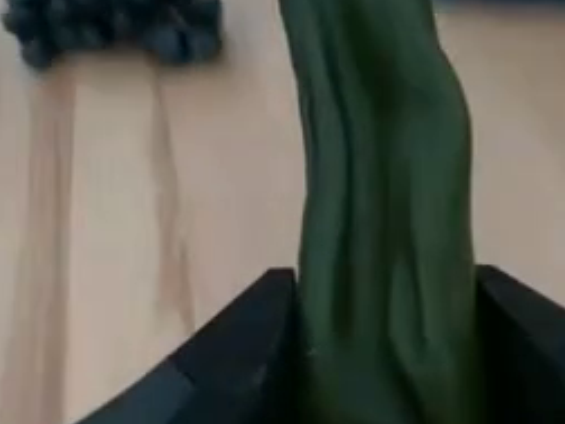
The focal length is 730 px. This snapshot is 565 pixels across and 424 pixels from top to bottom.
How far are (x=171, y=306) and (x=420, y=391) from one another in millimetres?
182

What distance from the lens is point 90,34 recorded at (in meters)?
0.38

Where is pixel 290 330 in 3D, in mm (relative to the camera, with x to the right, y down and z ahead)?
(1, 14, 87)

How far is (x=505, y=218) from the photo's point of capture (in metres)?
0.24

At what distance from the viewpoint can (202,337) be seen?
8.1 centimetres

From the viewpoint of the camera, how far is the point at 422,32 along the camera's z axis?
9.7 centimetres

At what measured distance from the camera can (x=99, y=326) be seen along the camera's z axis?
0.26 meters

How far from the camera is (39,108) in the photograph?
373 mm

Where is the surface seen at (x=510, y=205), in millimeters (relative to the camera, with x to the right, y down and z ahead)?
(79, -2, 248)

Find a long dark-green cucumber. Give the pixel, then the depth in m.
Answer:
(371, 167), 0.093 m

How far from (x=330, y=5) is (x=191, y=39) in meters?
0.27

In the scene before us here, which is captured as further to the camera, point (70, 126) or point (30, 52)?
point (30, 52)

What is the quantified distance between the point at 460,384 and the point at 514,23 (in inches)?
10.52

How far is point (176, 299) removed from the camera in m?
0.26

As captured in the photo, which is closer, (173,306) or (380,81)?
(380,81)

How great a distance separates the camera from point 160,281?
26.8 cm
